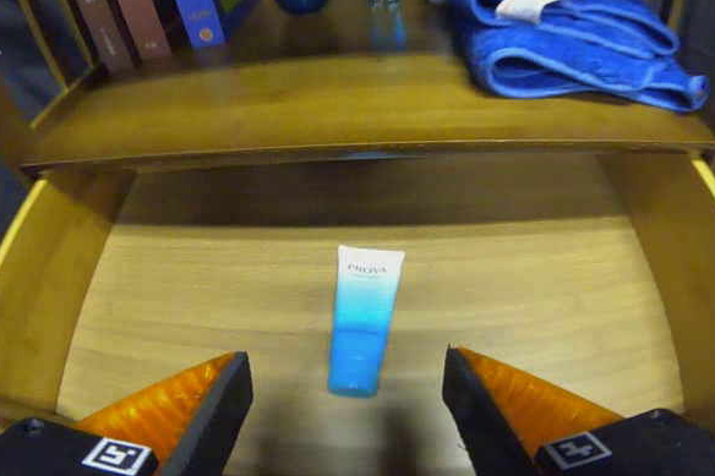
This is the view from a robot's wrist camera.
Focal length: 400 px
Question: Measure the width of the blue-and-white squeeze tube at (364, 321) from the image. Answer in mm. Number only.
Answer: 39

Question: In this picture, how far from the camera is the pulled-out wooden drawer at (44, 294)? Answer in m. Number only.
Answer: 0.241

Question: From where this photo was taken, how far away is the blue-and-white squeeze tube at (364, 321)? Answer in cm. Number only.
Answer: 25.3

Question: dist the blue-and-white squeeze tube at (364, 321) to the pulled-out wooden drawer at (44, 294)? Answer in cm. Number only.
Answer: 25.0

